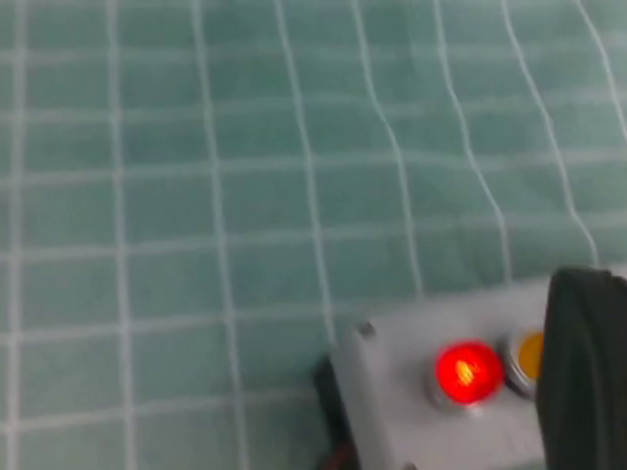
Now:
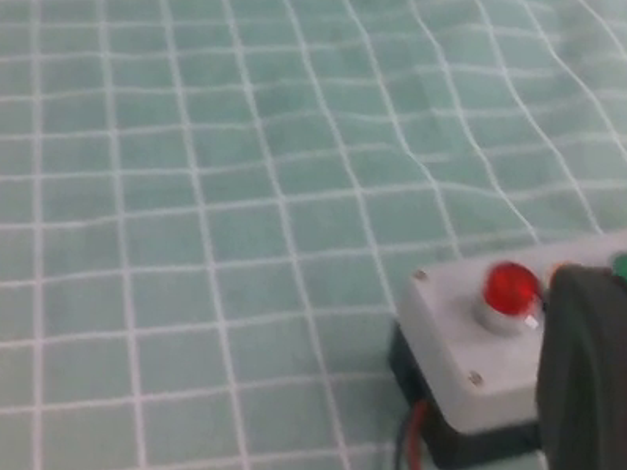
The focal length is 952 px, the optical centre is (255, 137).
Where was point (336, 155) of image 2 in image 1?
[289, 107]
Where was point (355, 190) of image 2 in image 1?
[305, 158]
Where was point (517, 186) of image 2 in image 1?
[493, 153]
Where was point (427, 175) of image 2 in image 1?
[392, 142]
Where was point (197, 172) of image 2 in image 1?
[119, 119]
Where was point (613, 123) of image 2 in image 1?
[612, 75]
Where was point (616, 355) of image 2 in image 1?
on the gripper
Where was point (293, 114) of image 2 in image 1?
[241, 39]
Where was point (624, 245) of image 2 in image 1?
hidden
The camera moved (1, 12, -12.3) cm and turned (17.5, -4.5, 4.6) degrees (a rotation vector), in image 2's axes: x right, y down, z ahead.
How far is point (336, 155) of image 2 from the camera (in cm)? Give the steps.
Match in image 1: (289, 107)
Lens distortion: small
Without the rotation = (289, 107) rotated by (-17.5, 4.5, -4.6) degrees = (377, 399)
Parallax in y = 399 - 155 = 244 px
Pixels from centre = 399 - 137 = 262 px
Depth = (focal length × move down - pixels from centre × move ahead) / parallax = (952 × 12 - 262 × (-12.3)) / 244 = (11424 - (-3222.6)) / 244 = 14646.6 / 244 = 60.0 cm
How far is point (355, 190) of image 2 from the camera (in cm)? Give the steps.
Match in image 1: (305, 158)
Lens distortion: small
Without the rotation = (305, 158) rotated by (-17.5, 4.5, -4.6) degrees = (400, 454)
Parallax in y = 454 - 190 = 264 px
Pixels from centre = 454 - 137 = 317 px
Depth = (focal length × move down - pixels from centre × move ahead) / parallax = (952 × 12 - 317 × (-12.3)) / 264 = (11424 - (-3899.1)) / 264 = 15323.1 / 264 = 58.0 cm
